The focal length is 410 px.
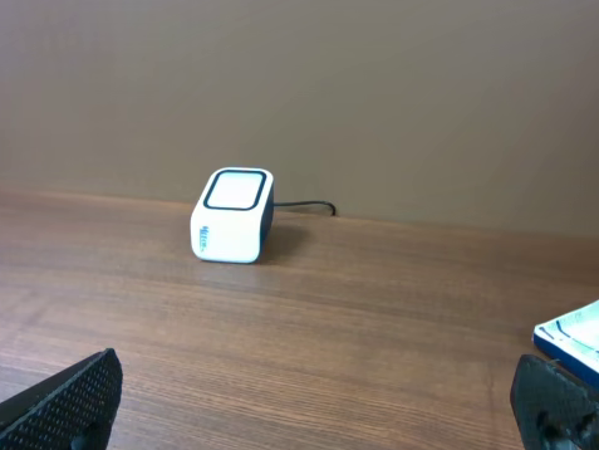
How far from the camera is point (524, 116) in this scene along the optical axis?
52.0 cm

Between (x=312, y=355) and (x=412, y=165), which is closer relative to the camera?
(x=312, y=355)

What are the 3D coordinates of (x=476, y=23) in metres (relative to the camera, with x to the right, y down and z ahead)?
(0.218, -0.248, 0.488)

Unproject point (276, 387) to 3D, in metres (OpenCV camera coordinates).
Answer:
(-0.018, 0.133, 0.335)

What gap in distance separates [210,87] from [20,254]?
346 millimetres

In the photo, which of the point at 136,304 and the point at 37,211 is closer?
the point at 136,304

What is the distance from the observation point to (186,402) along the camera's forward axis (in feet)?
1.062

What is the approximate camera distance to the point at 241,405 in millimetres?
319

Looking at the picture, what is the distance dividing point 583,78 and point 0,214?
0.877 meters

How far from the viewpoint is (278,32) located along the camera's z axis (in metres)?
0.553

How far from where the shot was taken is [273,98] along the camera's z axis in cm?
59.5

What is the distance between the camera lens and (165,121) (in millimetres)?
654

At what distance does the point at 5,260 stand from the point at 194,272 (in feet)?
0.838

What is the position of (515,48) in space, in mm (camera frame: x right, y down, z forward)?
(268, -219, 489)

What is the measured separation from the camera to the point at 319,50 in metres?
0.550

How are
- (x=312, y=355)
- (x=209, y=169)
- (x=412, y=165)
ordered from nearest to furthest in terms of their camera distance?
1. (x=312, y=355)
2. (x=412, y=165)
3. (x=209, y=169)

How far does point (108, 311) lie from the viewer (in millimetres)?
435

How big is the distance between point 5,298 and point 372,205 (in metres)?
0.481

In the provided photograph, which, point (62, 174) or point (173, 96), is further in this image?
point (62, 174)

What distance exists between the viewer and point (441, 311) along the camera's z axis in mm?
421

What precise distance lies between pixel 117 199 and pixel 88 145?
4.03 inches

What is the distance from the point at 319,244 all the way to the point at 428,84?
0.259m

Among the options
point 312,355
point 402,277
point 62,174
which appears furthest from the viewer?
point 62,174
